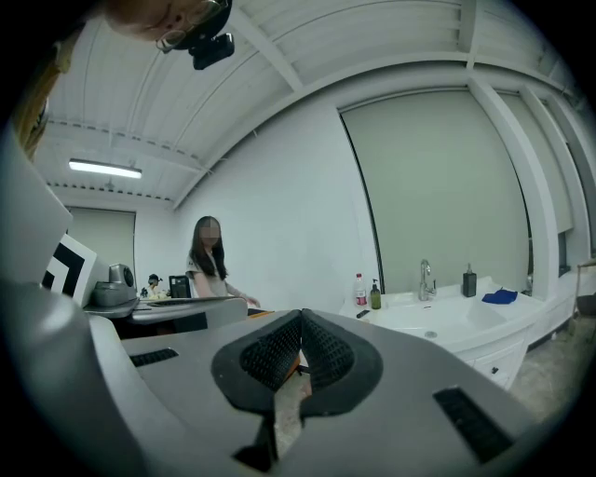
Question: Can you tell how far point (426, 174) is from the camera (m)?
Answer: Around 0.845 m.

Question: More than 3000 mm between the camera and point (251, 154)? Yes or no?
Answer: No.

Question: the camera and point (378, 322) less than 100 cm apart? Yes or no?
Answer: Yes.

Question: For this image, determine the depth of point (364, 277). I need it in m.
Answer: Around 0.935 m.

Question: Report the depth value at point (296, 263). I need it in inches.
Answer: Around 48.6 in.

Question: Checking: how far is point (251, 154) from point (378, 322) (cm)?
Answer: Around 212.2 cm.

